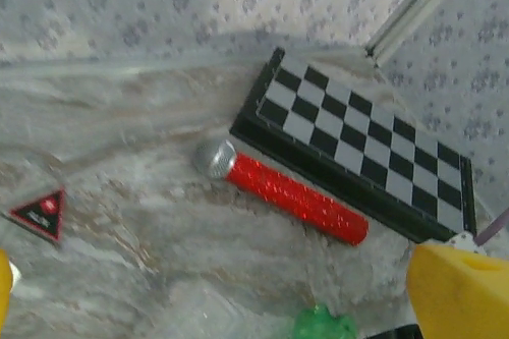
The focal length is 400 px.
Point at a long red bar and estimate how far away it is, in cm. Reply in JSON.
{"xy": [294, 193], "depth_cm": 47.9}
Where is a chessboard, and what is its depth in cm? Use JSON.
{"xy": [359, 144], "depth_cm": 56.5}
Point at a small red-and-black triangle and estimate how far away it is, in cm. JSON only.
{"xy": [38, 213], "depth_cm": 39.6}
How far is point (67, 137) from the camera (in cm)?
46.7
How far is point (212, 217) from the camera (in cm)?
46.7
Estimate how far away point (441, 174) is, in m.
0.58
